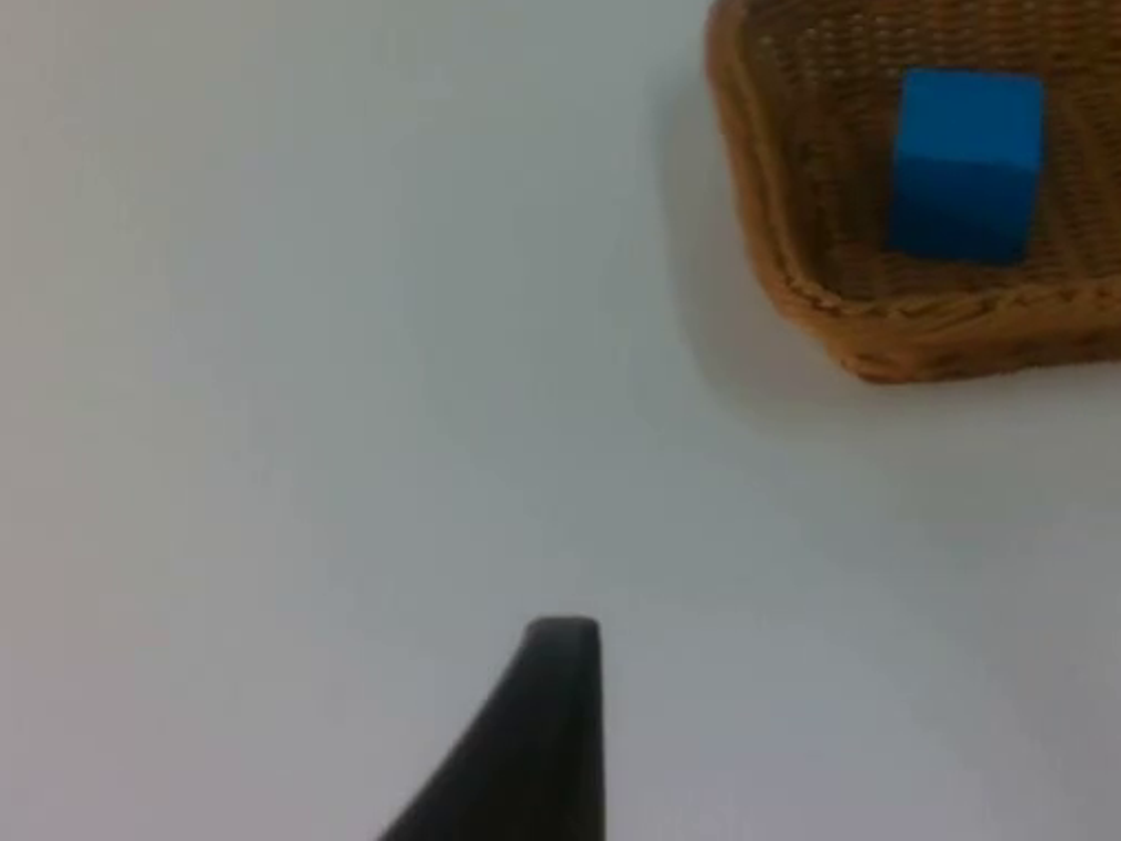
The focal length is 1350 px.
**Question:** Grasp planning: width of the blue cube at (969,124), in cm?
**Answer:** 4.9 cm

